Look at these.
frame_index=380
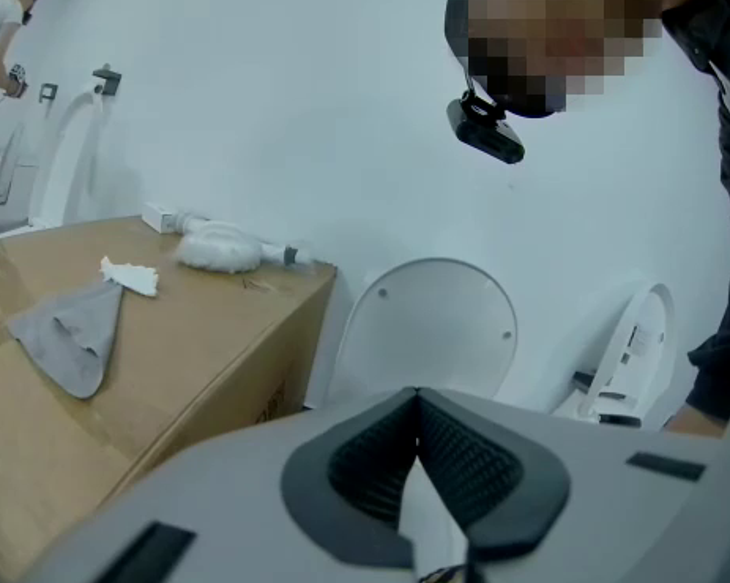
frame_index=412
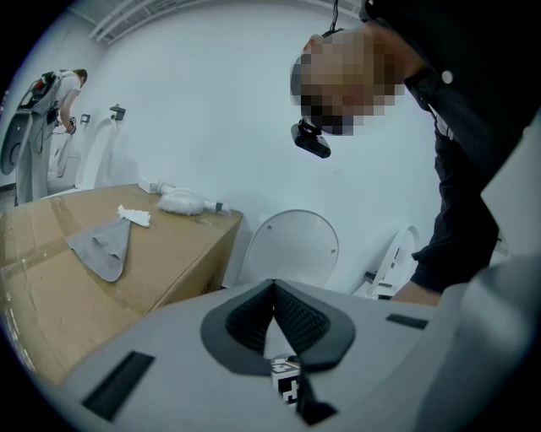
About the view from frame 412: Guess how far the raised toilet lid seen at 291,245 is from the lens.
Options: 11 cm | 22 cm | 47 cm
47 cm
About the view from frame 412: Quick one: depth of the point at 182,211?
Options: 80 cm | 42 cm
42 cm
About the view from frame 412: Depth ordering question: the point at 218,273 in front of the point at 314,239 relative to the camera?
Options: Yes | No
No
